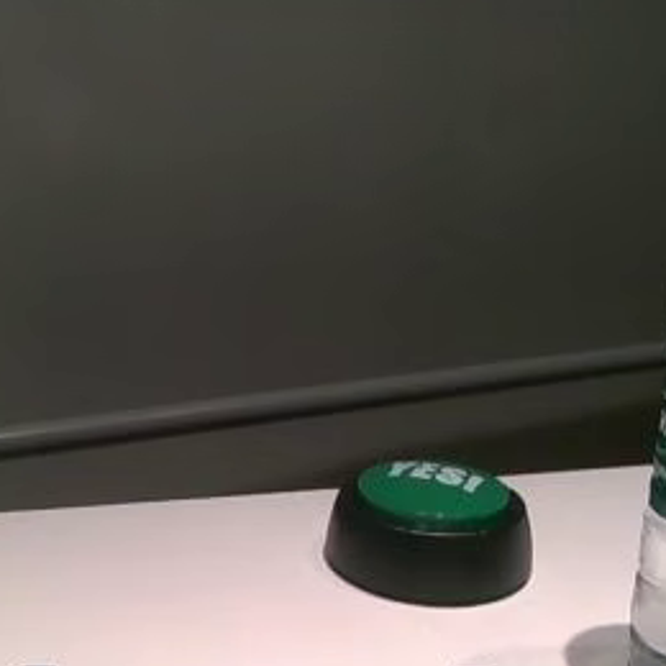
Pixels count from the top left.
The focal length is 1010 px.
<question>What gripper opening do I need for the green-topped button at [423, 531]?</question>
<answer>8.1 cm, roughly.</answer>
